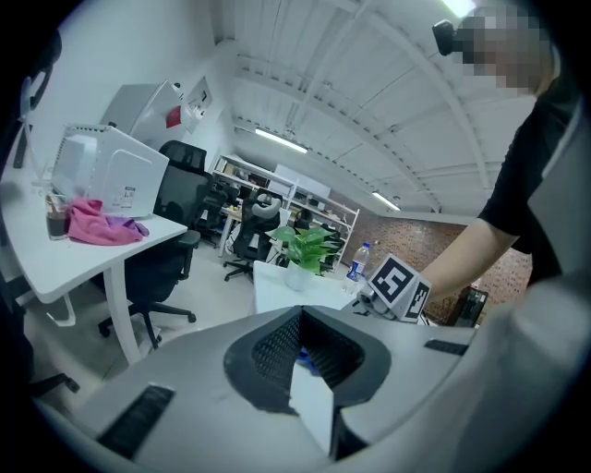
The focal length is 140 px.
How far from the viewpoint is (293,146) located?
2643 mm

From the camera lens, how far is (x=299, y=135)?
2909mm

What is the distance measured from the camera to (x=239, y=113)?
2.544 meters

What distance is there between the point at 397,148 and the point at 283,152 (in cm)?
292.9

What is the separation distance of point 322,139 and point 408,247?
3871 mm

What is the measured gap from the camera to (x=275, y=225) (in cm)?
157.8

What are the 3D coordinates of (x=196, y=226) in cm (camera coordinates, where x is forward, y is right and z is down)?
(208.7, -175.1, -12.8)

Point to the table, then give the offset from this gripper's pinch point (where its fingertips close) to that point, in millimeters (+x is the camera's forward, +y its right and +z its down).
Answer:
(277, 282), offset (337, -76, 107)

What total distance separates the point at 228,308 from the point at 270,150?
13.459 feet

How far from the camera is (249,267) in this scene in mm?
1873

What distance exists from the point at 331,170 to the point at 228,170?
8.928ft

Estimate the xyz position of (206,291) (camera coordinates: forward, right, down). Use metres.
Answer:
(1.226, -0.943, 0.592)

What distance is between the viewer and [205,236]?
97.63 inches

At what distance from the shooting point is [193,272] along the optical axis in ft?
4.668

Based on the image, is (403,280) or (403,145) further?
(403,145)

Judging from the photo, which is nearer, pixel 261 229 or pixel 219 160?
pixel 261 229

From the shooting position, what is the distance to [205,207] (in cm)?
205.7

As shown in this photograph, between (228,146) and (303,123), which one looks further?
(228,146)
